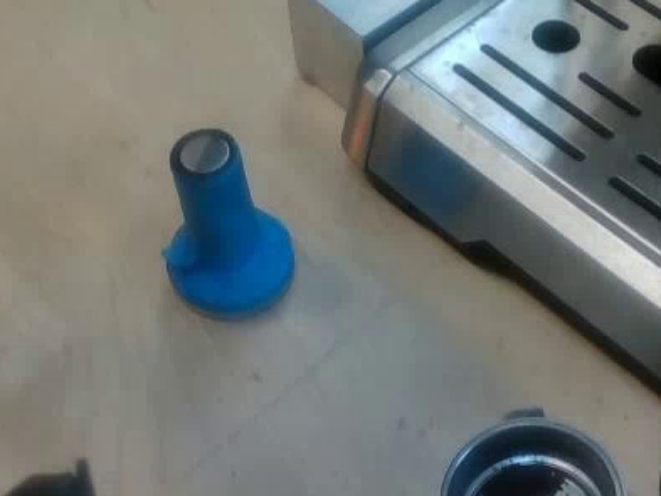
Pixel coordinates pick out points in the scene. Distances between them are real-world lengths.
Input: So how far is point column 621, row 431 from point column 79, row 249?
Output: approx. 0.233 m
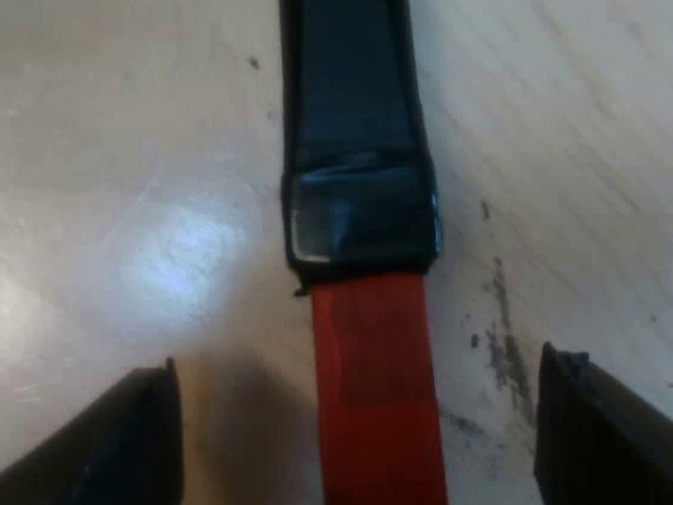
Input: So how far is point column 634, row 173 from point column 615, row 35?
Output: approx. 0.029 m
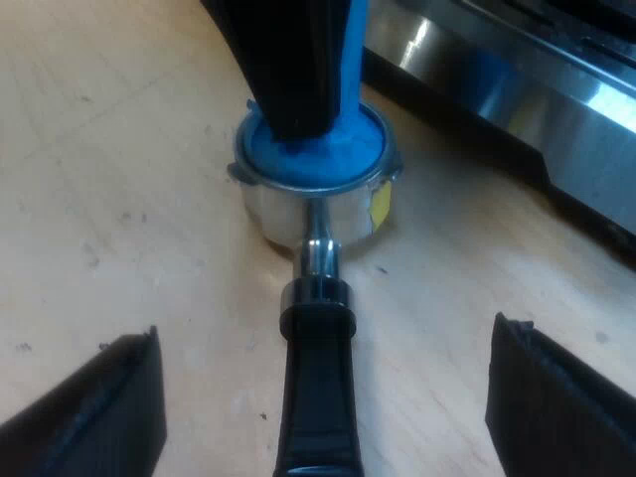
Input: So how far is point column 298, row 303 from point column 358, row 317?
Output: approx. 0.033 m
